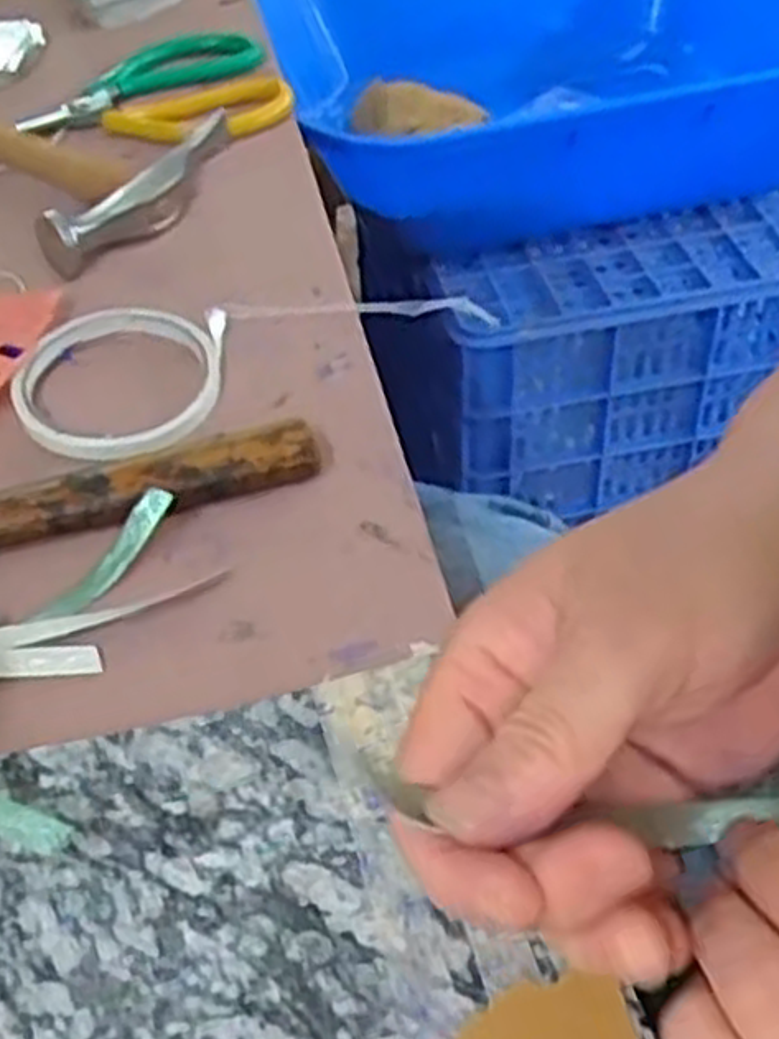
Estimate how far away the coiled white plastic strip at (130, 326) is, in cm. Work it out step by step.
Edges: (10, 384), (222, 384)
True size: about 9.0 cm
Size in pixels = 222 - 10 = 212 px
Focal length: about 1160 px
Depth = focal length * true size / size in pixels = 1160 * 9.0 / 212 = 49.2 cm
